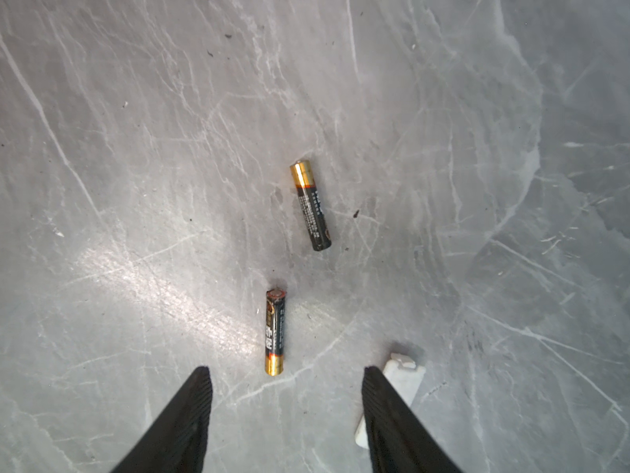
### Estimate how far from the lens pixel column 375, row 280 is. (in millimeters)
156 millimeters, roughly.

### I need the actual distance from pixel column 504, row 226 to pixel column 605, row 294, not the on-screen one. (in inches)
I'd say 3.3 inches.

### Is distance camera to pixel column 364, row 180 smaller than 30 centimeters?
Yes

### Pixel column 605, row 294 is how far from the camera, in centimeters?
The camera is 18.3 centimeters from pixel column 605, row 294.

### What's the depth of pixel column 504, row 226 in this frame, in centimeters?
16.2 centimeters.

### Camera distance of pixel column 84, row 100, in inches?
Roughly 4.5 inches from the viewpoint.

